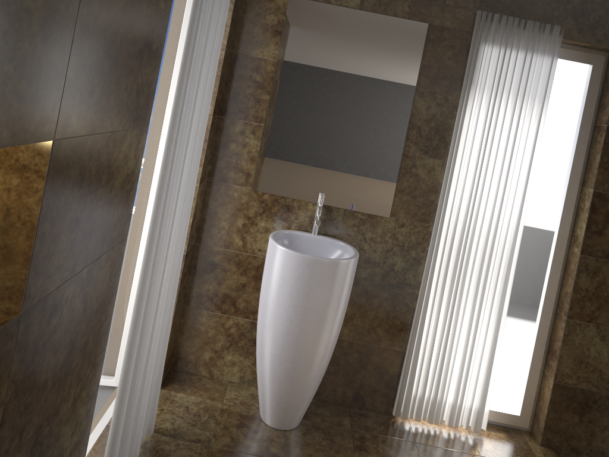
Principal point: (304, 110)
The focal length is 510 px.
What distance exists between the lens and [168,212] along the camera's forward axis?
1.87m

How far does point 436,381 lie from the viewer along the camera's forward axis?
276cm

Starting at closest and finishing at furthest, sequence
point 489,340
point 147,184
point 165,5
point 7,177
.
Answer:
point 7,177 < point 165,5 < point 147,184 < point 489,340

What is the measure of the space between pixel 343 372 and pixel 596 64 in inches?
87.0

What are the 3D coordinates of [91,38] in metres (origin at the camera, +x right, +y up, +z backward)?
(-0.46, 0.15, -1.11)

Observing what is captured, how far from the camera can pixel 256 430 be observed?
2.47m

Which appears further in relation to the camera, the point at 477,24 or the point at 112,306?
the point at 477,24

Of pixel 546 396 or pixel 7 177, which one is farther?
pixel 546 396

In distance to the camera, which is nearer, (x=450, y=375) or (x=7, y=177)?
(x=7, y=177)

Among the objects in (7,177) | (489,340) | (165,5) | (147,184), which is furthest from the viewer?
(489,340)

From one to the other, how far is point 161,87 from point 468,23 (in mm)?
1659

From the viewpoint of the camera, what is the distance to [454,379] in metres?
2.79

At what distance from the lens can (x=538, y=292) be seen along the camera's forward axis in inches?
211

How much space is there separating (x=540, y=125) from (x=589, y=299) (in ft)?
3.23

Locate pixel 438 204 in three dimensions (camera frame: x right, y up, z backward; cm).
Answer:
(72, -51, -277)

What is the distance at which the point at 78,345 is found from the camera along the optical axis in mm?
1386

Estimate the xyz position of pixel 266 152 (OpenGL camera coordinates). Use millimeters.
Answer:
(-209, -231, -2807)

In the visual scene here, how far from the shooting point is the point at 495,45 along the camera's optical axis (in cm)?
277

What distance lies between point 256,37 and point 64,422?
1.92m

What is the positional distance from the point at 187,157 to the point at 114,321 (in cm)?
113

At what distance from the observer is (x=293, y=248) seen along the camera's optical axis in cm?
274

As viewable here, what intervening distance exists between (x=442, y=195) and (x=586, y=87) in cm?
104

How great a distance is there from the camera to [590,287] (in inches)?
110
